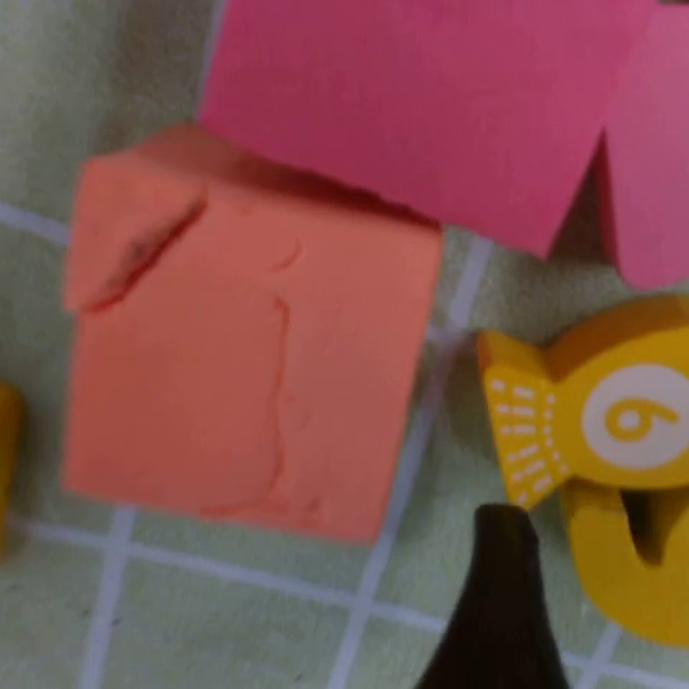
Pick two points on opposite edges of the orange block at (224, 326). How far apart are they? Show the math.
Real size ≈ 3.3 cm
Opposite edges: (65, 298), (419, 361)
Size in pixels = sqrt((419 - 65)^2 + (361 - 298)^2) = 360 px
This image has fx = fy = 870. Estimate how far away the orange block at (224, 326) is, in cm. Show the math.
Distance from the camera = focal length * real size / size in pixels = 870 * 3.3 / 360 = 8.0 cm
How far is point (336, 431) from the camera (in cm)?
8.5
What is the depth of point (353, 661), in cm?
13.9
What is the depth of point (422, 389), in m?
0.122
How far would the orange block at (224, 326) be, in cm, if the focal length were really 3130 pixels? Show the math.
Distance from the camera = focal length * real size / size in pixels = 3130 * 3.3 / 360 = 28.7 cm
